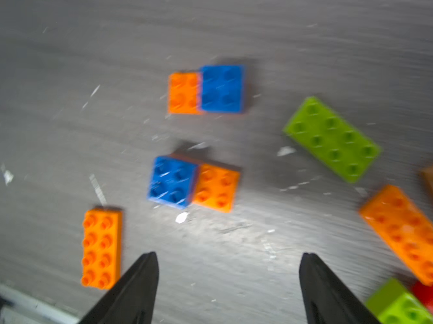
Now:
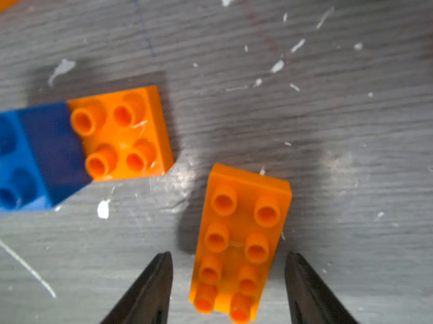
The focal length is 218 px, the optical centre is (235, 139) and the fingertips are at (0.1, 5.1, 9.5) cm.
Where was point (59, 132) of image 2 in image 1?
[194, 177]
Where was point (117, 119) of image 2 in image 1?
[220, 181]
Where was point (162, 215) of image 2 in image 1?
[211, 232]
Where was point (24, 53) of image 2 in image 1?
[184, 132]
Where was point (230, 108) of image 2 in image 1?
[267, 195]
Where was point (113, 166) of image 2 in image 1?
[205, 199]
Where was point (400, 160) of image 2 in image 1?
[334, 249]
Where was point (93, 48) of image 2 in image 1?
[218, 145]
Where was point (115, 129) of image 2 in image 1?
[216, 184]
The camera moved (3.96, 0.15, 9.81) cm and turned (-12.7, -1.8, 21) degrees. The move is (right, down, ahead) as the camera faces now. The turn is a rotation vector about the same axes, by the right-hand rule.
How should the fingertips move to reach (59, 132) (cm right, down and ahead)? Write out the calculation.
In image 1: (194, 177)
Lens distortion: small
Without the rotation = (194, 177) rotated by (12.7, 1.8, -21) degrees = (209, 140)
Shift in x = 209 − 59 = 150 px
Pixels from centre = 209 − 235 = -26 px
Depth = (focal length × move right − pixels from centre × move ahead) / shift = (218 × 3.96 − (-26) × 9.81) / 150 = (863.28 − (-255.06)) / 150 = 1118.34 / 150 = 7.5 cm
Right of the camera = (x − centre x) × depth / focal length = (59 − 235) × 7.5 / 218 = -6.1 cm
Down from the camera = (y − centre y) × depth / focal length = (132 − 139) × 7.5 / 218 = -0.2 cm
From the fingertips = (right, down, depth) − fingertips = (-6.1, -0.2, 7.5) − (0.1, 5.1, 9.5) = (-6.2, -5.3, -2.0) cm
Is that point where the fingertips would close? no
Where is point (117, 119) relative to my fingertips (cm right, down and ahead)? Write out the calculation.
In image 1: (220, 181)
Lens distortion: small
Without the rotation = (220, 181) rotated by (12.7, 1.8, -21) degrees = (234, 134)
Shift in x = 234 − 117 = 117 px
Pixels from centre = 234 − 235 = -1 px
Depth = (focal length × move right − pixels from centre × move ahead) / shift = (218 × 3.96 − (-1) × 9.81) / 117 = (863.28 − (-9.81)) / 117 = 873.09 / 117 = 7.5 cm
Right of the camera = (x − centre x) × depth / focal length = (117 − 235) × 7.5 / 218 = -4.1 cm
Down from the camera = (y − centre y) × depth / focal length = (119 − 139) × 7.5 / 218 = -0.7 cm
From the fingertips = (right, down, depth) − fingertips = (-4.1, -0.7, 7.5) − (0.1, 5.1, 9.5) = (-4.2, -5.8, -2.0) cm
Is that point where the fingertips would close? no
